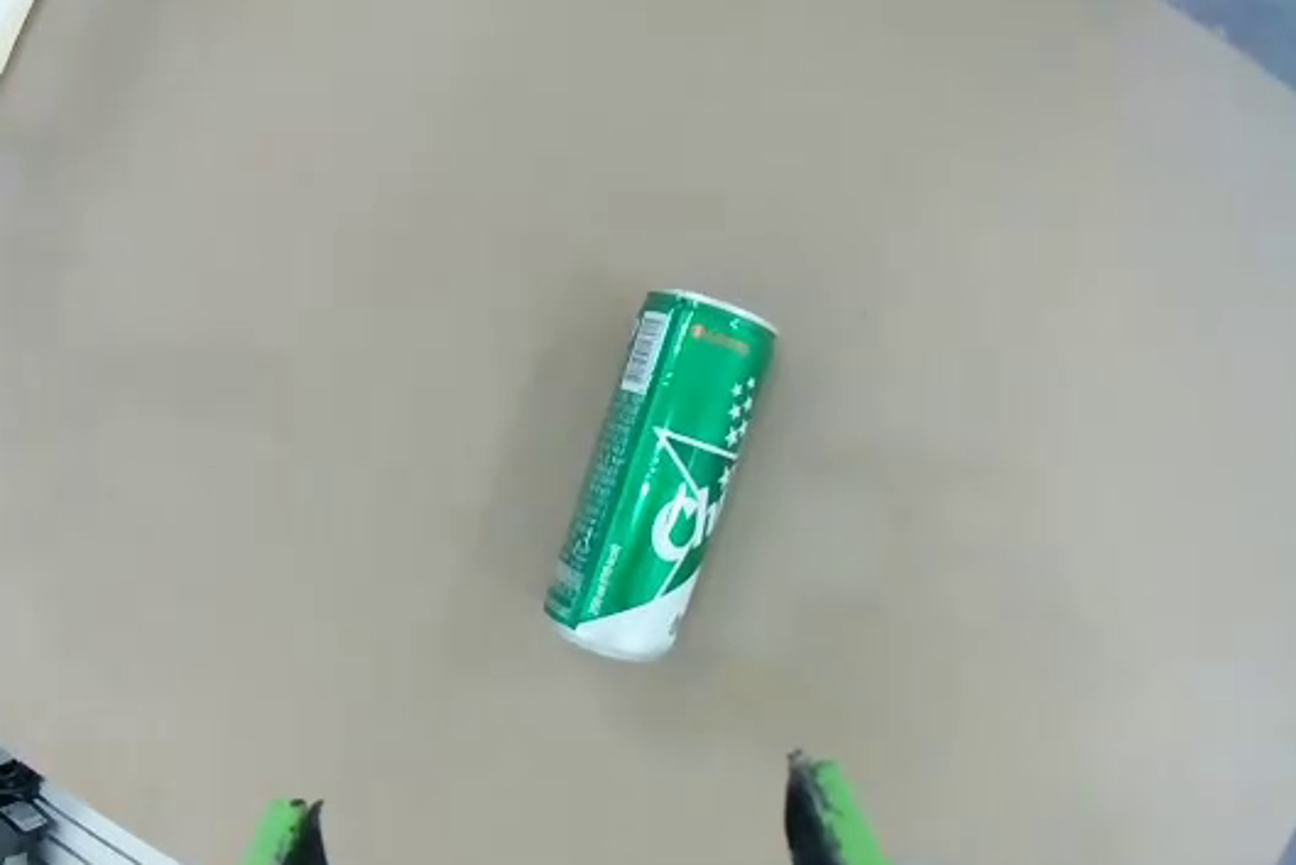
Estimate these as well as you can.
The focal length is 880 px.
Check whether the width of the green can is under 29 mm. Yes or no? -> No
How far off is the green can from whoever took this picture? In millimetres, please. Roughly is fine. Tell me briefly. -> Approximately 304 mm.
